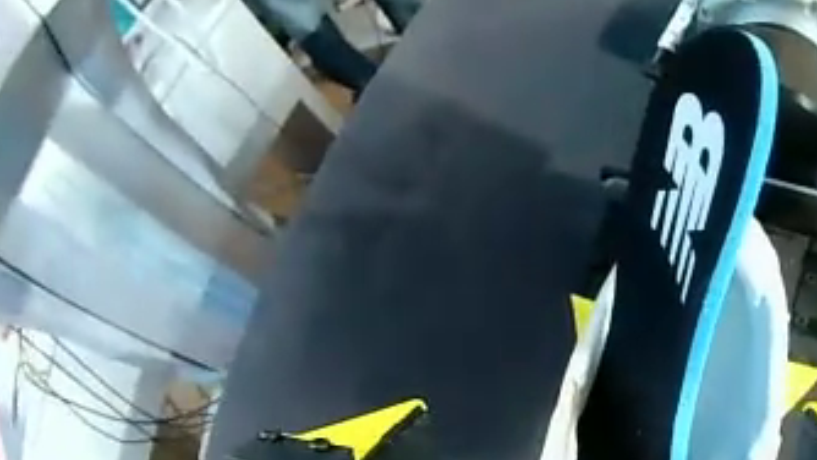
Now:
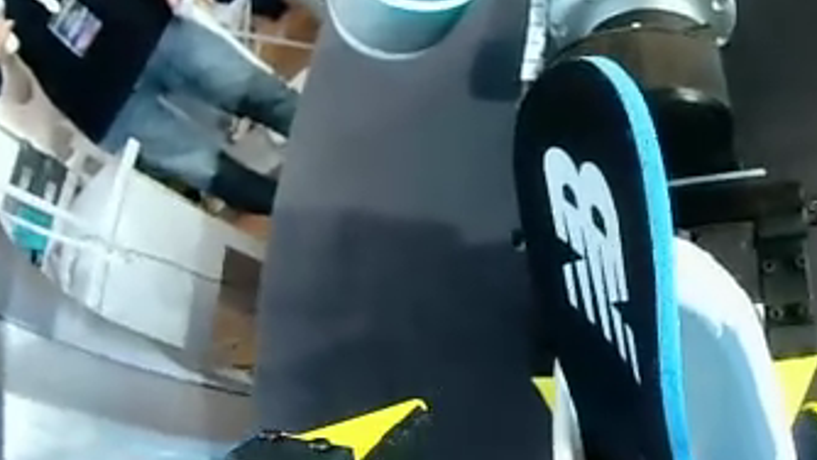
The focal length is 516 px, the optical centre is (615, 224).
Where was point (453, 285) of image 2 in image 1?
[523, 199]
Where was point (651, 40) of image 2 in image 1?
[790, 48]
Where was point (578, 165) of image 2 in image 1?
[705, 112]
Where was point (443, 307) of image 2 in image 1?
[506, 214]
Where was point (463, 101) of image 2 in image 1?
[590, 48]
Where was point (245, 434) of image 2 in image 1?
[252, 271]
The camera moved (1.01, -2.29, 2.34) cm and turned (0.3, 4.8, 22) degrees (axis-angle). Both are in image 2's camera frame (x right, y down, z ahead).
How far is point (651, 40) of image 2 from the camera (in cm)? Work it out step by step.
In image 1: (790, 48)
Lens distortion: too large to triangulate
Estimated depth ≈ 15.8 cm
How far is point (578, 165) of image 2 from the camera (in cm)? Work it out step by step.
In image 1: (705, 112)
Lens distortion: small
With the camera's turn undone = (705, 112) rotated by (-0.3, -4.8, -22) degrees = (615, 98)
Disparity in y = 98 - 165 = -67 px
Pixels from centre = 98 - 224 = -126 px
Depth = (focal length · move down - pixels from centre · move ahead) / disparity = (516 · (-2.29) - (-126) · 2.34) / (-67) = (-1181.64 - (-294.84)) / (-67) = -886.8 / (-67) = 13.2 cm
